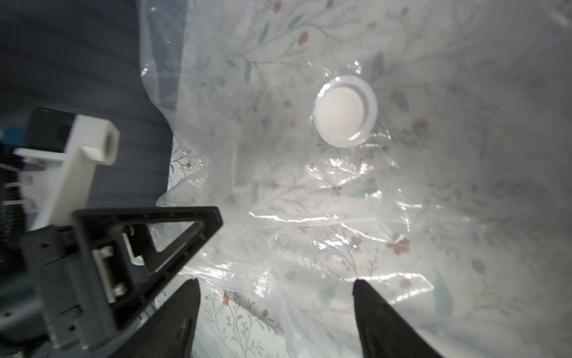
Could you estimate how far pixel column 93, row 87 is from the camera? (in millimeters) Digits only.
383
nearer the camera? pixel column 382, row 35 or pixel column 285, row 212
pixel column 382, row 35
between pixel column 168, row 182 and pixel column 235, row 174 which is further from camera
pixel column 168, row 182
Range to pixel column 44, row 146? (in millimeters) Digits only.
127
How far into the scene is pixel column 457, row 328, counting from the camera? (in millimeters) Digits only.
150
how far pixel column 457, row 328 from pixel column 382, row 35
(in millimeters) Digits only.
232
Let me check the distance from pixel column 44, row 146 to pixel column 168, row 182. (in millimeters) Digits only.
347
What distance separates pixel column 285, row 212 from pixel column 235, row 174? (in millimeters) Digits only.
108
